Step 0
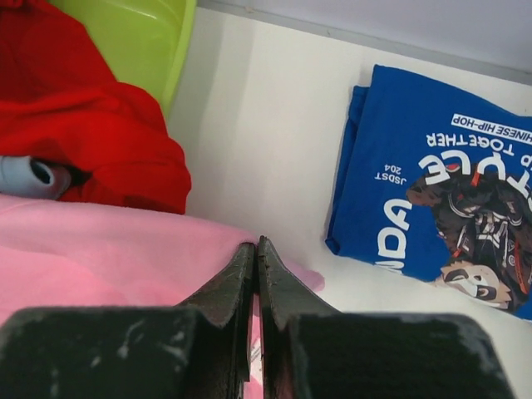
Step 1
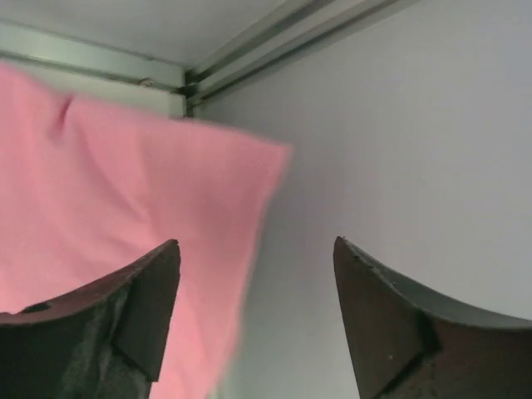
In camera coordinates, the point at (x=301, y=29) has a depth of 0.240m.
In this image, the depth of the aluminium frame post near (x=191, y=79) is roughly 0.332m.
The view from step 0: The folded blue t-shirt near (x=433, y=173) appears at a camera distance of 0.330m.
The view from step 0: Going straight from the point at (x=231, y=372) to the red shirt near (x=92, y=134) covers 0.224m.
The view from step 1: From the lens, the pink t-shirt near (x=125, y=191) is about 0.238m away.
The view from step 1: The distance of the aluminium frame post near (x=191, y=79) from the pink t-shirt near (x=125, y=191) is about 0.152m.
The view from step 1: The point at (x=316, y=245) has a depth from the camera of 0.255m.
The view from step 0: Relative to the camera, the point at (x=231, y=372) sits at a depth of 0.056m.
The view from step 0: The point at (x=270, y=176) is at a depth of 0.347m.
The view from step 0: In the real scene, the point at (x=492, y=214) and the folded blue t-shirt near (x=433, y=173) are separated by 0.071m, point to point.
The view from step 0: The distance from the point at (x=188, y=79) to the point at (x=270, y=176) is 0.142m.
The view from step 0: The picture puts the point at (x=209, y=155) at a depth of 0.346m.
